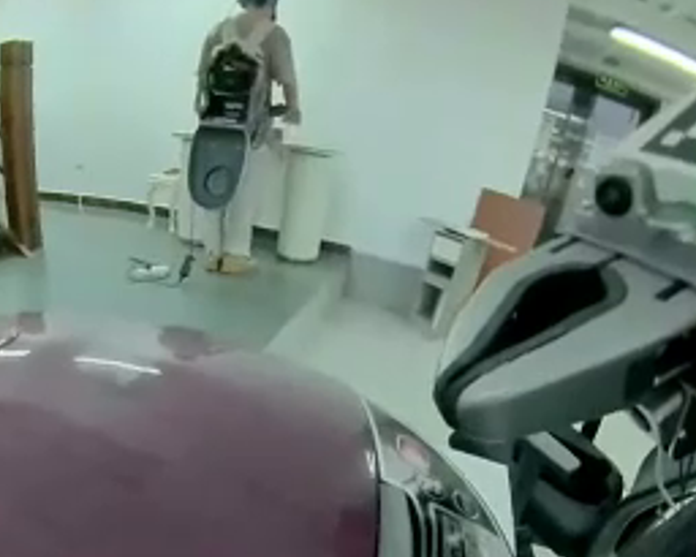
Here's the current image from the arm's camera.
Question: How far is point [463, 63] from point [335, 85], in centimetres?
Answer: 84.9 centimetres

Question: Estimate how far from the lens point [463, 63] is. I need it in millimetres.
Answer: 2655 millimetres

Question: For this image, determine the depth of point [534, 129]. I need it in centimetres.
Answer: 267.5 centimetres

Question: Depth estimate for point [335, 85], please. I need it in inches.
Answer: 112.2 inches

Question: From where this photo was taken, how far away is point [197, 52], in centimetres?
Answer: 294.3 centimetres

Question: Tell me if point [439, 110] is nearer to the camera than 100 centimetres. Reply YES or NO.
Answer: NO

